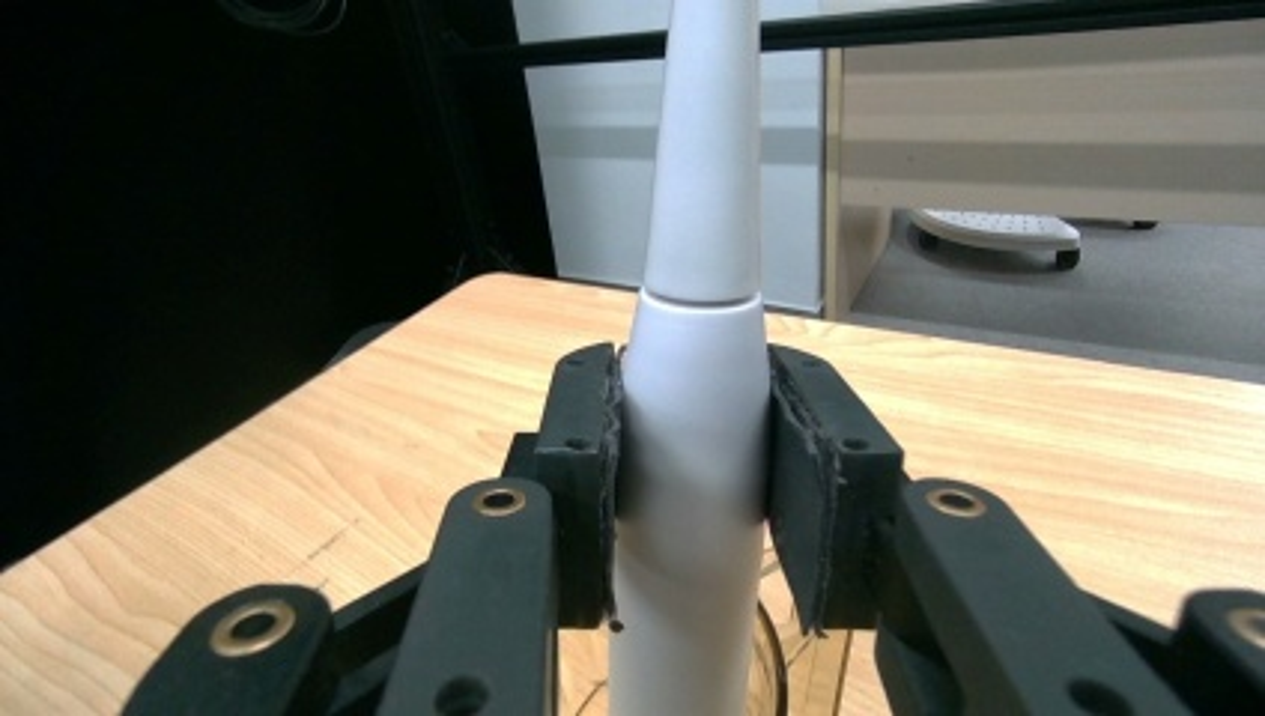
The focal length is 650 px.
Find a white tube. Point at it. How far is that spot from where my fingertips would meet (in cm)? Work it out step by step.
Where the fingertips would meet: at (682, 395), depth ≈ 11.2 cm
White tube: at (696, 359), depth ≈ 8.7 cm
Forward = object depth − fingertip depth = 8.7 − 11.2 = -2.5 cm
Right of the fingertips ≈ 0.0 cm
Down from the fingertips ≈ -0.6 cm
Total distance = √(forward² + right² + down²) = √((-2.5)² + 0.0² + (-0.6)²) = 2.6 cm
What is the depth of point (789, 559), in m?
0.088
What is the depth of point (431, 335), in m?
0.487
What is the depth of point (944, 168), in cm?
118.9
